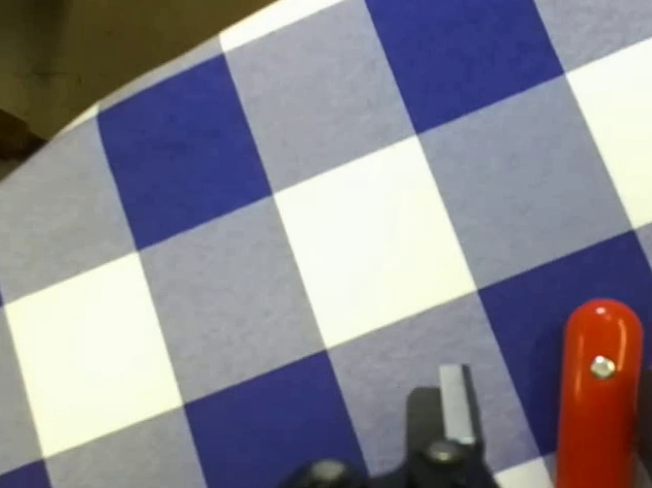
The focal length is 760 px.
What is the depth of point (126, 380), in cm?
20.1
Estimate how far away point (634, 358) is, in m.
0.17
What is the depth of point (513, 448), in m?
0.18
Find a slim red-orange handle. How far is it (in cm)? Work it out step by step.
Position in the image: (602, 336)
Endpoints: (558, 435), (631, 441)
Size in the image = sqrt((631 - 558)^2 + (441 - 435)^2) = 73 px
Real size: about 1.6 cm
Distance from the camera = focal length * real size / size in the image = 760 * 1.6 / 73 = 16.7 cm
